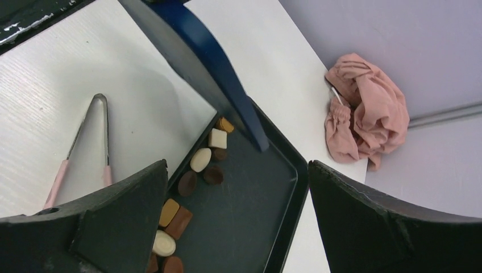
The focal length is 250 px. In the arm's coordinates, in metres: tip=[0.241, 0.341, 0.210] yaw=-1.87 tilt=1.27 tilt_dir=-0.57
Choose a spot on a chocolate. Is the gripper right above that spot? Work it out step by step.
Chocolate: at (174, 230)
Spot straight below the gripper: (129, 185)
Offset right in the picture ~ 0.055 m
Offset up in the picture ~ -0.052 m
Picture right, in the arm's axes = (cos(yaw), sin(yaw)) = (cos(-1.87), sin(-1.87)) = (-0.295, -0.956)
Picture up, in the arm's axes = (-sin(yaw), cos(yaw)) = (0.956, -0.295)
Move = offset right * picture right + offset up * picture up = 0.055 * (-0.295, -0.956) + (-0.052) * (0.956, -0.295) = (-0.066, -0.037) m
New position = tip + move = (0.241, 0.341) + (-0.066, -0.037) = (0.175, 0.304) m
Length of the move = sqrt((-0.066)**2 + (-0.037)**2) = 0.076 m
Lined up (within 0.02 m)? 0.076 >= 0.02, so no
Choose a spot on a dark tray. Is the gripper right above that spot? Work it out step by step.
Dark tray: at (236, 238)
Spot straight below the gripper: (129, 185)
Offset right in the picture ~ 0.166 m
Offset up in the picture ~ -0.071 m
Picture right, in the arm's axes = (cos(yaw), sin(yaw)) = (cos(-1.87), sin(-1.87)) = (-0.295, -0.956)
Picture up, in the arm's axes = (-sin(yaw), cos(yaw)) = (0.956, -0.295)
Move = offset right * picture right + offset up * picture up = 0.166 * (-0.295, -0.956) + (-0.071) * (0.956, -0.295) = (-0.117, -0.138) m
New position = tip + move = (0.241, 0.341) + (-0.117, -0.138) = (0.124, 0.203) m
Length of the move = sqrt((-0.117)**2 + (-0.138)**2) = 0.181 m
Lined up (within 0.02 m)? 0.181 >= 0.02, so no
